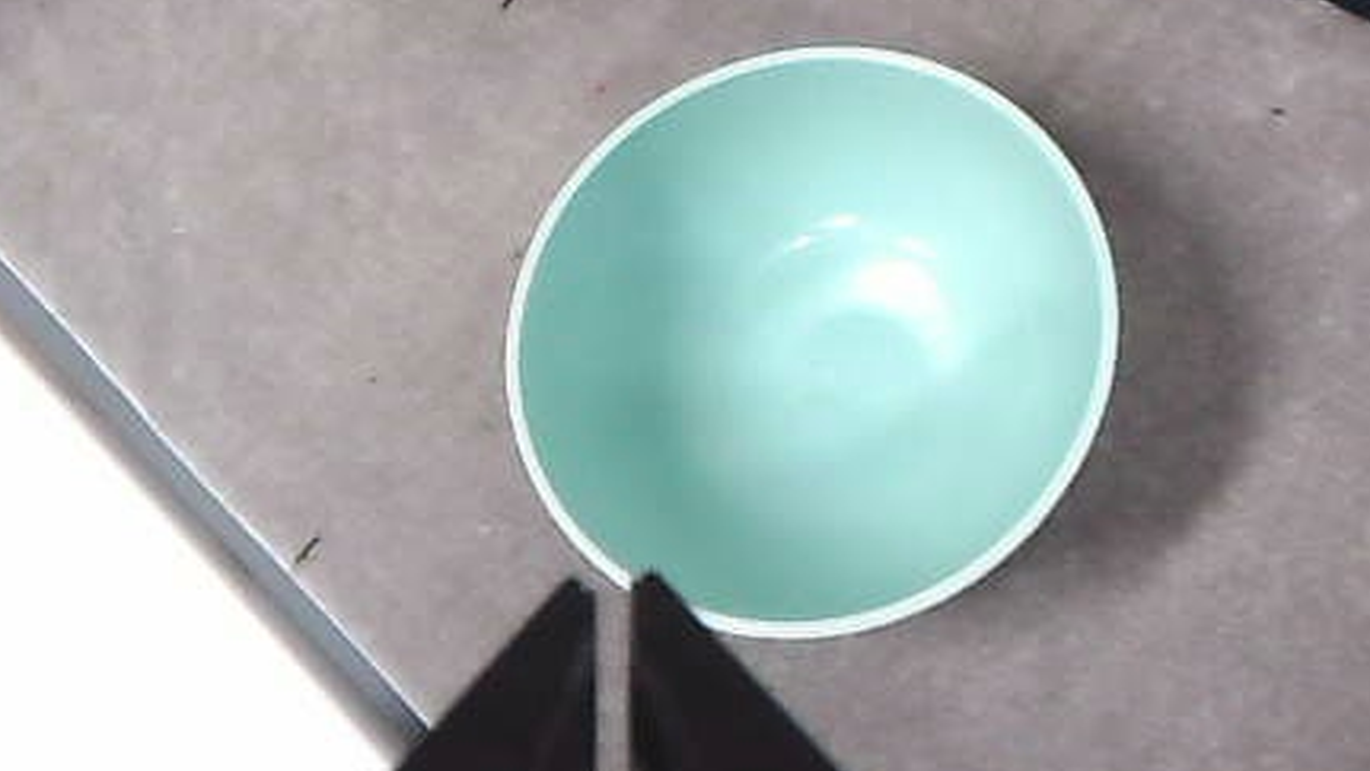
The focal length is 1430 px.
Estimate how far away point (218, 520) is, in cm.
37.5
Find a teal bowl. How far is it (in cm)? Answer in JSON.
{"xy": [817, 301], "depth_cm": 32.6}
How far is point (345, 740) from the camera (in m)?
0.340
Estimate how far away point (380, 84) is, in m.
0.403
